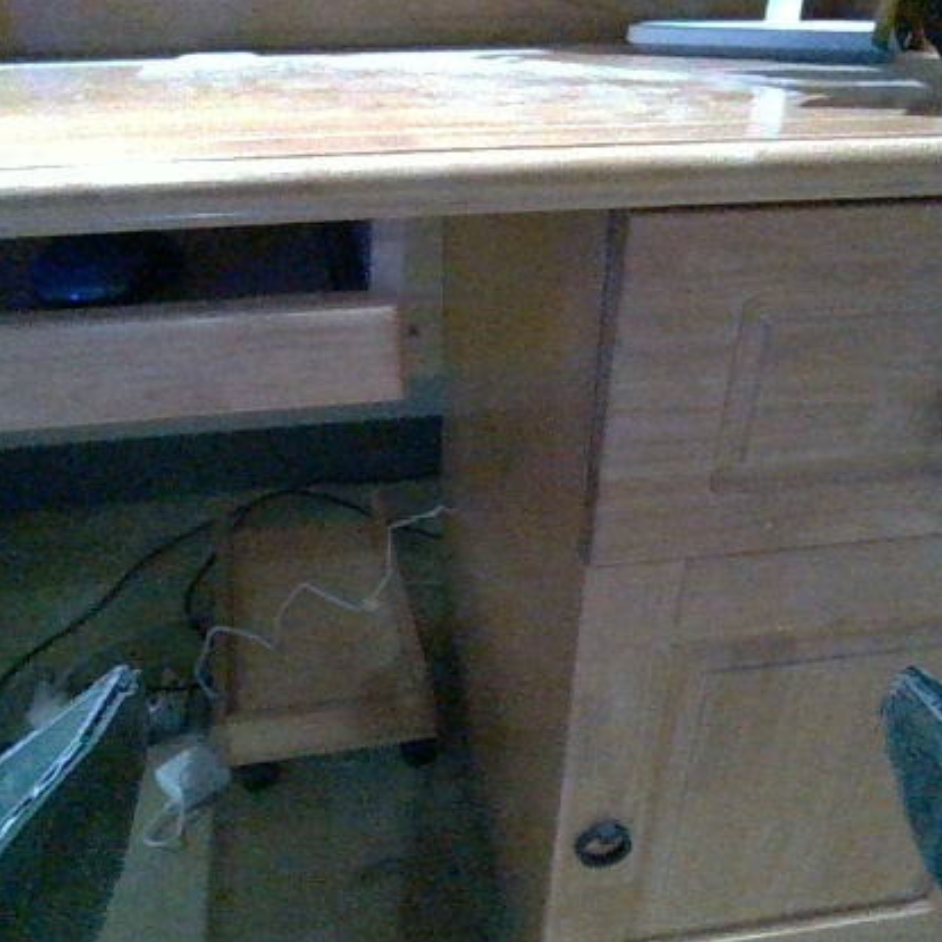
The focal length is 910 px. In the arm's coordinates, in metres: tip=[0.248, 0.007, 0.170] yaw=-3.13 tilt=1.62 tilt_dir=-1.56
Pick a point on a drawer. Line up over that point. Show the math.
Drawer: at (793, 343)
Where the gripper would land: (505, 707)
Gap right in the picture ≈ 0.167 m
Gap up in the picture ≈ 0.358 m
Picture right, in the arm's axes = (cos(yaw), sin(yaw)) = (cos(-3.13), sin(-3.13)) = (-1.000, -0.012)
Picture up, in the arm's axes = (-sin(yaw), cos(yaw)) = (0.012, -1.000)
Move = gap right · picture right + gap up · picture up = 0.167 · (-1.000, -0.012) + 0.358 · (0.012, -1.000) = (-0.163, -0.360) m
Goal = tip + move = (0.248, 0.007) + (-0.163, -0.360) = (0.085, -0.353) m
Distance to move = √((-0.163)² + (-0.360)²) = 0.395 m
Already lined up (within 0.02 m)? 0.395 ≥ 0.02, so no
